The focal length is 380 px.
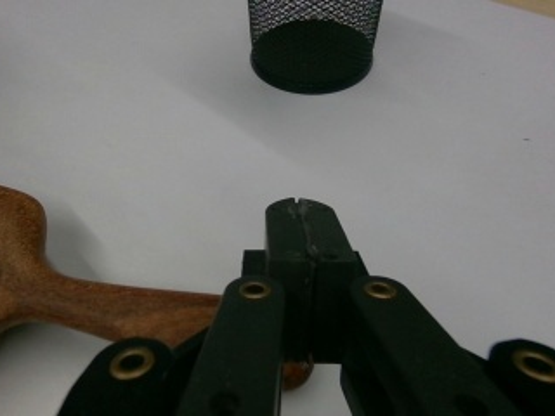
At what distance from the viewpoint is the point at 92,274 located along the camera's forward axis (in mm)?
164

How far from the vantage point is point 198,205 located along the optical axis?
18.6 centimetres

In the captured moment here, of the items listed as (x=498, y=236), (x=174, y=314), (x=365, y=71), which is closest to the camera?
(x=174, y=314)

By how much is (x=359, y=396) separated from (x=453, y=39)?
27.8 centimetres

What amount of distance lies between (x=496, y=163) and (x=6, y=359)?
9.50 inches

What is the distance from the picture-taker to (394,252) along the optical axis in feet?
0.55

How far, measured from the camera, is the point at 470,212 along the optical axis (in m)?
0.18

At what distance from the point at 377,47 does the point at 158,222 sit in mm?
196

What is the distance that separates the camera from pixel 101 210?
18.5cm

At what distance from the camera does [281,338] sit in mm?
61

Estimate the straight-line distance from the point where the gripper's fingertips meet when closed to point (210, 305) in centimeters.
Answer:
3.4

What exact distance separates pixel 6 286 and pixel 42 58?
216 mm

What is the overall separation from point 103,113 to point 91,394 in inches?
8.51

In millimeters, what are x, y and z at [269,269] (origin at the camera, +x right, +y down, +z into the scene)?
(-2, 13, 78)

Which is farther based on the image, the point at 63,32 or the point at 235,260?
the point at 63,32

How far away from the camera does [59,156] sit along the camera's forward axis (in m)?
0.21

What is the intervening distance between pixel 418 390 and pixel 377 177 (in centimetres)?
15.4

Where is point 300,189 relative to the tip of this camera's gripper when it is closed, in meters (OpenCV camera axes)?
(0.007, -0.016, 0.079)

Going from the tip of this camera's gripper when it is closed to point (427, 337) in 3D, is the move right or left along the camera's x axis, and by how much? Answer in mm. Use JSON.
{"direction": "right", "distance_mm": 19}

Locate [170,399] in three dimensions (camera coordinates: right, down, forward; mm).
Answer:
(-16, 29, 55)

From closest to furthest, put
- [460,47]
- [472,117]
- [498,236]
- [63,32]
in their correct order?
[498,236] → [472,117] → [460,47] → [63,32]

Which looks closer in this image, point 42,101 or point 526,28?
point 42,101

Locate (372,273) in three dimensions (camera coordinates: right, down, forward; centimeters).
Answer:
(4.0, 2.8, 16.3)

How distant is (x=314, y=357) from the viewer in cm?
7.9

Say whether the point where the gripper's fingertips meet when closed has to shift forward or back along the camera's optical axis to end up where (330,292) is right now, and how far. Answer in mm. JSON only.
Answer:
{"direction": "back", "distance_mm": 35}

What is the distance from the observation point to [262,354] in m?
0.06

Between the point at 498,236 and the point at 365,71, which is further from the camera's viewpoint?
the point at 365,71
